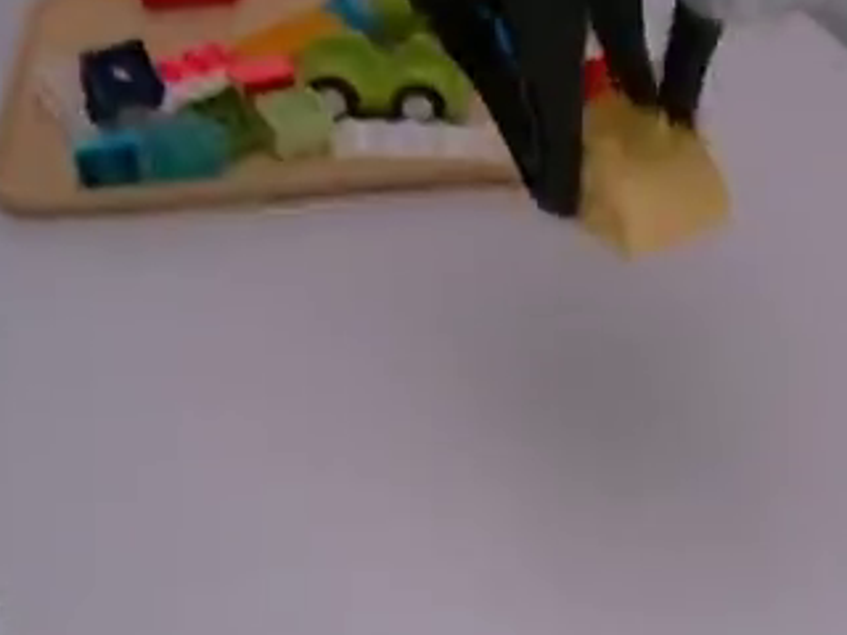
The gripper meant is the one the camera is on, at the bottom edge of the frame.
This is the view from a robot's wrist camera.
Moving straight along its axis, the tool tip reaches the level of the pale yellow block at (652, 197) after 17.3 cm.
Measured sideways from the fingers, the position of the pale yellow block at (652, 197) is 4.3 cm right.
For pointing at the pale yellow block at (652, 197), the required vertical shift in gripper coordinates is down.
